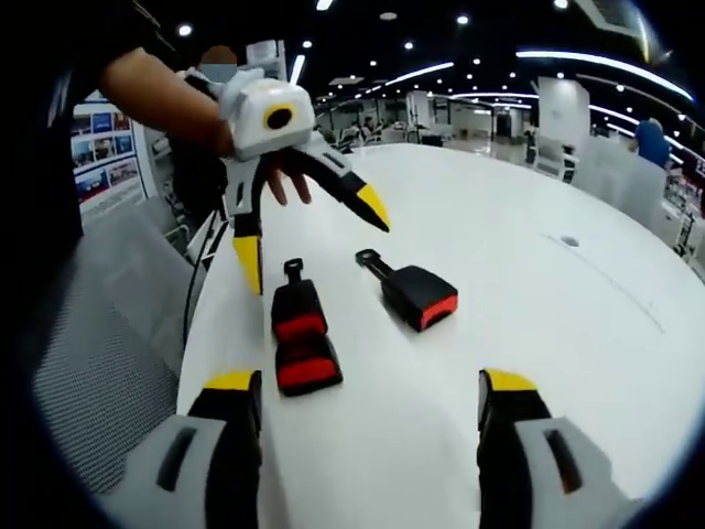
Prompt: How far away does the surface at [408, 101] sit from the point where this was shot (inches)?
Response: 193.3

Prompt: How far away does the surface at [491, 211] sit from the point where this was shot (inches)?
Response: 16.6

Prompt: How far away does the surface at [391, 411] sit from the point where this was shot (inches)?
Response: 5.8

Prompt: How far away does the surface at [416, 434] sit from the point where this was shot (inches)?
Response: 5.1

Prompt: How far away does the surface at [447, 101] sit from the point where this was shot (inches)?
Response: 183.6

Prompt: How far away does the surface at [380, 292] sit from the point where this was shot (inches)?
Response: 10.2

